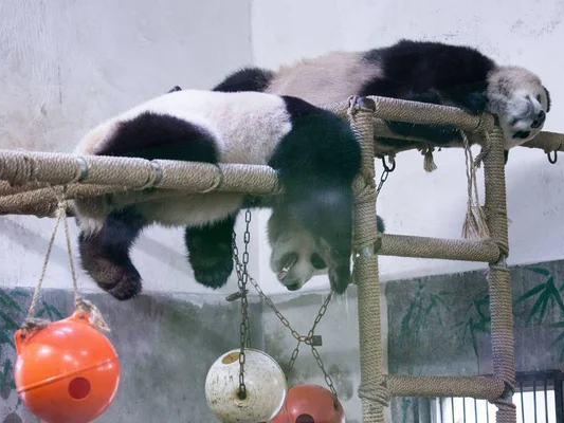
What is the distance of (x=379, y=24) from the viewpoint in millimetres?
8052

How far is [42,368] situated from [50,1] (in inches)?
154

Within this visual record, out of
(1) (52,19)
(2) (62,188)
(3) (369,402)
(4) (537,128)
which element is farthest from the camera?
(1) (52,19)

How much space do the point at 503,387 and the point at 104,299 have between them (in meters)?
2.35

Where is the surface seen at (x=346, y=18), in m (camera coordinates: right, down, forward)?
(0.31, -0.92, 8.34)

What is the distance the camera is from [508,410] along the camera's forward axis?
5.31 meters

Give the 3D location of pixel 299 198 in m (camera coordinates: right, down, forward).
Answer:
(0.05, -0.04, 5.05)

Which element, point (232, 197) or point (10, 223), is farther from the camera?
point (10, 223)

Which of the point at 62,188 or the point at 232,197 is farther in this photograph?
the point at 232,197

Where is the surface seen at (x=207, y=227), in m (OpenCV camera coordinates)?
(-0.25, 0.06, 5.95)

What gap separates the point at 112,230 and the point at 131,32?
97.6 inches

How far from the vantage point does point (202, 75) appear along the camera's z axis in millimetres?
8370

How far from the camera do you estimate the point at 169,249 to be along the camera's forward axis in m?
7.88

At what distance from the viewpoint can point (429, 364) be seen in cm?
727

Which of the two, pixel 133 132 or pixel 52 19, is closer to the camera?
pixel 133 132

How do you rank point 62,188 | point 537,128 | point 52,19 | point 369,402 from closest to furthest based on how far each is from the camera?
point 62,188, point 369,402, point 537,128, point 52,19

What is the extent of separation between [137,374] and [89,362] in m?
3.85

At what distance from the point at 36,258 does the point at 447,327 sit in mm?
1696

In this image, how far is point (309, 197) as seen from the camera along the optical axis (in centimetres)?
502

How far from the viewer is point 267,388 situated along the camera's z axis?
4.84m

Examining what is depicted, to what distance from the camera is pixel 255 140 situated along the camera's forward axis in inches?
210

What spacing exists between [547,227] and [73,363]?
346 cm

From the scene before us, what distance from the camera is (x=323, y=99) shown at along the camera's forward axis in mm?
6347
